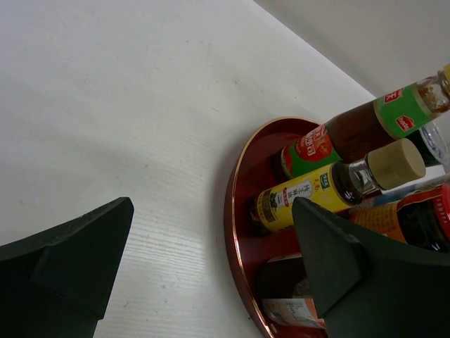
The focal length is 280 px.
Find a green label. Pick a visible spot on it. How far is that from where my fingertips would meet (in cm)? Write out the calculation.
Where the fingertips would meet: at (211, 203), depth ≈ 14.9 cm
Green label: at (402, 112), depth ≈ 22.0 cm
Forward = object depth - fingertip depth = 22.0 - 14.9 = 7.1 cm
Right of the fingertips ≈ 15.3 cm
Down from the fingertips ≈ -6.6 cm
Total distance = √(forward² + right² + down²) = √(7.1² + 15.3² + (-6.6)²) = 18.1 cm
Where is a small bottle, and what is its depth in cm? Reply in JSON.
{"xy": [338, 186], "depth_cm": 20.4}
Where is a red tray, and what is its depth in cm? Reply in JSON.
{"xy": [249, 250], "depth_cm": 26.6}
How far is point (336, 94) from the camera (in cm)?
51.0
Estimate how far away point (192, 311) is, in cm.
21.7
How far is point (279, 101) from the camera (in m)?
0.394
